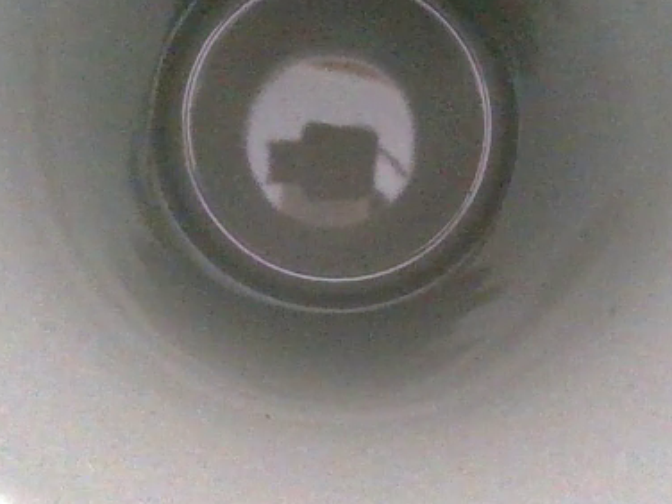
<question>How much more distant from the viewpoint is the spot at <399, 165> than the spot at <34, 431>?</question>
<answer>104 millimeters</answer>
<question>How much more distant from the viewpoint is the spot at <188, 218> than the spot at <562, 25>?</question>
<answer>39 millimeters</answer>
<question>How much more distant from the viewpoint is the spot at <311, 288> than the spot at <637, 52>?</question>
<answer>63 millimeters</answer>
<question>More than 400 millimeters between the camera and the spot at <183, 92>?</question>
<answer>No</answer>
<question>Between the spot at <311, 288> and the spot at <637, 52>, how far is it?</question>
<answer>91 millimeters</answer>
